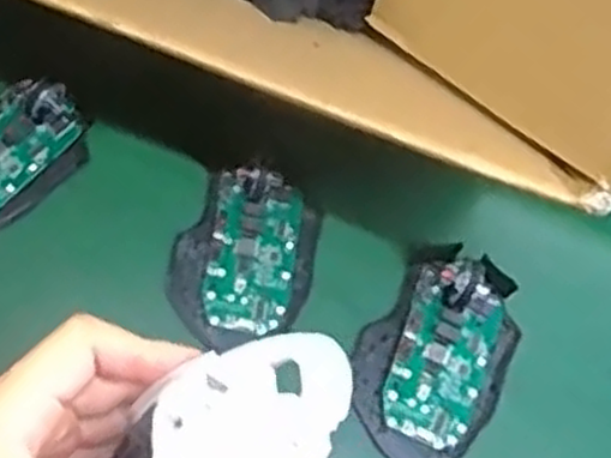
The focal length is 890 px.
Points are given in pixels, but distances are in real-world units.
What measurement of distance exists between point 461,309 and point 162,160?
182 mm

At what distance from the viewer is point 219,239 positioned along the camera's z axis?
18.96 inches

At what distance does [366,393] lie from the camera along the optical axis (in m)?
0.479

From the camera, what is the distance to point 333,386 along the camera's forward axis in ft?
0.927

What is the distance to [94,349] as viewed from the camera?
288 millimetres

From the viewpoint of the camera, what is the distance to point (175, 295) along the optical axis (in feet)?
1.571

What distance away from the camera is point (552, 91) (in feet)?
1.318

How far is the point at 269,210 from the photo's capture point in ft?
1.620

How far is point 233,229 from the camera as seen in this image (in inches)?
19.11

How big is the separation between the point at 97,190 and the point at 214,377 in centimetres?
22.3

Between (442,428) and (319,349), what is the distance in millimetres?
202

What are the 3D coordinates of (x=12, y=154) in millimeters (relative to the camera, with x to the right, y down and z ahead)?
(-162, -41, 477)

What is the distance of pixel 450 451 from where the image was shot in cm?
47.7

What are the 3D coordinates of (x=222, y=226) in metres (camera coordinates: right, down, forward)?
(-0.046, -0.002, 0.485)

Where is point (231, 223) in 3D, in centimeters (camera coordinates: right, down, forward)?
(-4.1, -0.3, 48.5)
